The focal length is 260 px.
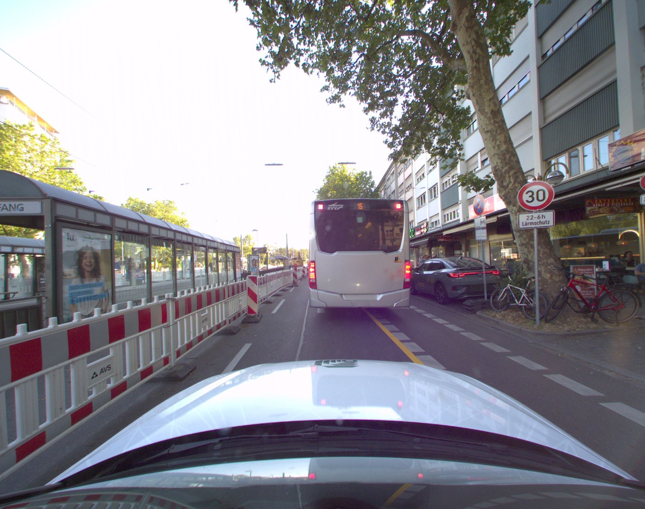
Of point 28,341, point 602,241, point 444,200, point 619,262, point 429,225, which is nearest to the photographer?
point 28,341

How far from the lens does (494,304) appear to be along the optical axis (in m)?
7.10

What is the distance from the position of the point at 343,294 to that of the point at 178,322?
3613 millimetres

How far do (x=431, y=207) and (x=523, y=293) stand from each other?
829 inches

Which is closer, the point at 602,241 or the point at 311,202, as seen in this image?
the point at 311,202

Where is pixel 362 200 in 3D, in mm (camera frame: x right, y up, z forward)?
(1013, 1305, 6430)

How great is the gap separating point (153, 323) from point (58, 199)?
11.6 ft

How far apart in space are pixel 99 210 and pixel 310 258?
180 inches

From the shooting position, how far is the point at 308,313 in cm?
762

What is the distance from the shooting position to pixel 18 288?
14.2 m

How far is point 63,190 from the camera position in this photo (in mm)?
5364

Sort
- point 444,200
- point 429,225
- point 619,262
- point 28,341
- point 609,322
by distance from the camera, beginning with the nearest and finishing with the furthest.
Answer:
point 28,341 → point 609,322 → point 619,262 → point 444,200 → point 429,225

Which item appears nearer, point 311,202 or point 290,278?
point 311,202

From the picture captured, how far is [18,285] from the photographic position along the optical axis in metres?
14.2

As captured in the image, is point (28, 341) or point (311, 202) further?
point (311, 202)

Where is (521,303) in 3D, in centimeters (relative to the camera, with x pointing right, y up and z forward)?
(464, -113, 588)

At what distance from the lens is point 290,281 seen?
16.8 m

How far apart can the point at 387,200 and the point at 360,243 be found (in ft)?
4.05

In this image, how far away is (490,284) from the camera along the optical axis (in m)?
8.08

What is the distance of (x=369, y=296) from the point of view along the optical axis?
6280 millimetres

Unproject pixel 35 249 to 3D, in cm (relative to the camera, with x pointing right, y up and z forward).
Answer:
(-1366, 21, 1311)

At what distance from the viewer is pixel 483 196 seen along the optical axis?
22.9ft

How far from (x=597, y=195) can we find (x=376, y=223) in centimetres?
782
